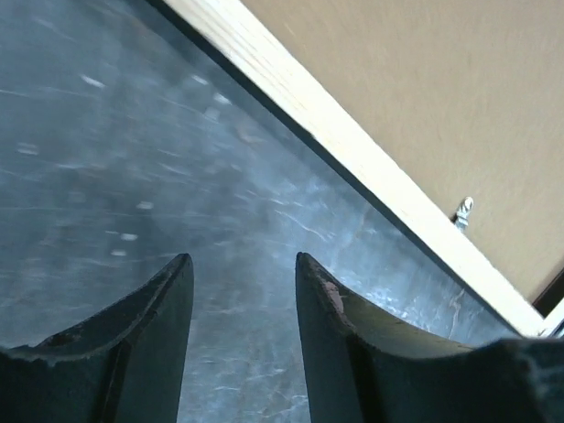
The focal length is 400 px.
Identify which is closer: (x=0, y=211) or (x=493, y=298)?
(x=0, y=211)

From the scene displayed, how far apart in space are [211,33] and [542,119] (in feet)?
0.525

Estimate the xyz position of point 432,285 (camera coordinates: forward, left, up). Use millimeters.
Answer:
(220, -80, -40)

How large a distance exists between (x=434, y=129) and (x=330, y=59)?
5.8cm

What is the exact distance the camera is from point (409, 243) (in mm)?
201

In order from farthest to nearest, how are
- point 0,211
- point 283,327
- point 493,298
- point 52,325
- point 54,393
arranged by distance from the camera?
point 493,298 > point 283,327 > point 52,325 > point 0,211 > point 54,393

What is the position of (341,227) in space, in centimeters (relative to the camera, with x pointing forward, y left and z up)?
(18.1, -2.6, -0.7)

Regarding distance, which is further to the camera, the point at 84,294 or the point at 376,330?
the point at 84,294

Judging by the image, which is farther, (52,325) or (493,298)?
(493,298)

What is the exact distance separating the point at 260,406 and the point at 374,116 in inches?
5.94

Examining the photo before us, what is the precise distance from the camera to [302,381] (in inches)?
8.14

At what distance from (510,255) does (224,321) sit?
15.4cm

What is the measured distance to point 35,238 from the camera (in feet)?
0.424

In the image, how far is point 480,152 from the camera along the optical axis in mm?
183

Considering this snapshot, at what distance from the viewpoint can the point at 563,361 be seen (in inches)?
1.37

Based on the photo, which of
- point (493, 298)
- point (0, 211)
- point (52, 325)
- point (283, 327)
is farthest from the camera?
point (493, 298)

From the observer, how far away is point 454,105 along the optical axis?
16.8cm

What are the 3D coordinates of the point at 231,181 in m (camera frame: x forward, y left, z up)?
(0.152, 0.020, 0.011)

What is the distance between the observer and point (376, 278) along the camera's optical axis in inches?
7.91

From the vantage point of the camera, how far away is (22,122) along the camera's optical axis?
116mm

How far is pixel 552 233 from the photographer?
0.742ft

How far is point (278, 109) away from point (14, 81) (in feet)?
0.268

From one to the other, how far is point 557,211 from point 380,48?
14.5 centimetres
